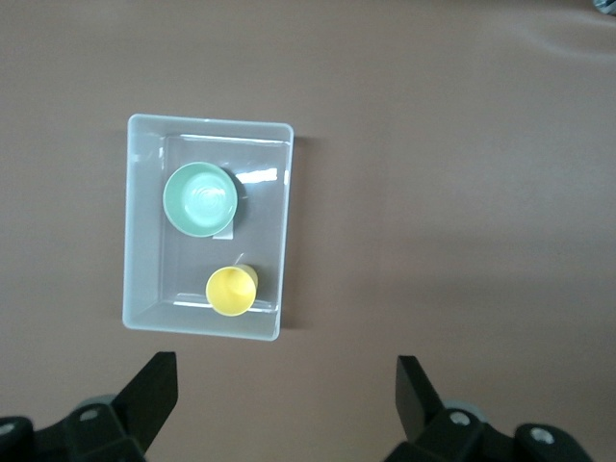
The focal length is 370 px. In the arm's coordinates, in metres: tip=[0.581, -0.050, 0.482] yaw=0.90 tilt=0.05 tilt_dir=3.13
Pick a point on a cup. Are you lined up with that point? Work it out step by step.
Cup: pixel (230, 292)
Spot straight below the gripper: (313, 256)
Gap right in the picture ≈ -0.129 m
Gap up in the picture ≈ -0.046 m
Picture right, in the arm's axes = (cos(yaw), sin(yaw)) = (cos(0.90), sin(0.90)) = (0.622, 0.783)
Picture up, in the arm's axes = (-sin(yaw), cos(yaw)) = (-0.783, 0.622)
Move = gap right · picture right + gap up · picture up = -0.129 · (0.622, 0.783) + (-0.046) · (-0.783, 0.622) = (-0.044, -0.130) m
Target = tip + move = (0.581, -0.050) + (-0.044, -0.130) = (0.537, -0.180) m
Length of the move = √((-0.044)² + (-0.130)²) = 0.137 m
Lined up (within 0.02 m)? 0.137 ≥ 0.02, so no
